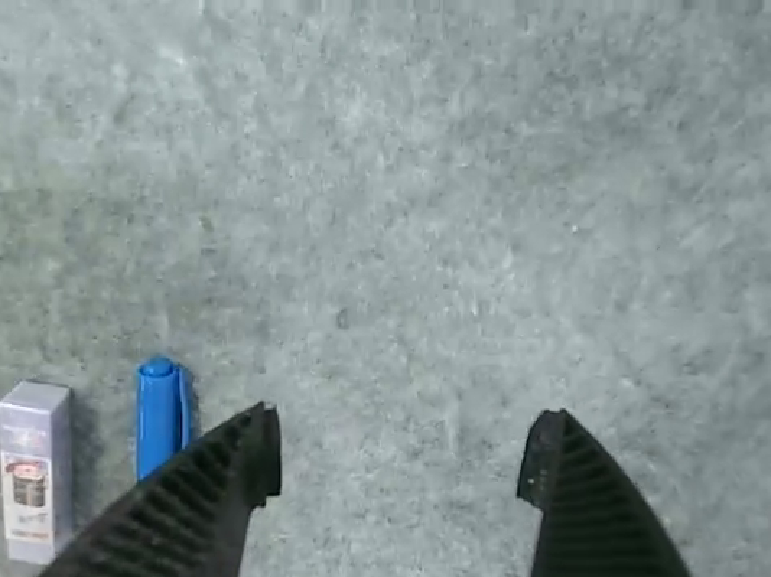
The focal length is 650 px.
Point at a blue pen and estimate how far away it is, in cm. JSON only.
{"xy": [160, 410], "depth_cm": 19.3}
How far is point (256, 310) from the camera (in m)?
0.189
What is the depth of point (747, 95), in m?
0.161
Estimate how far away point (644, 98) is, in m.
0.163
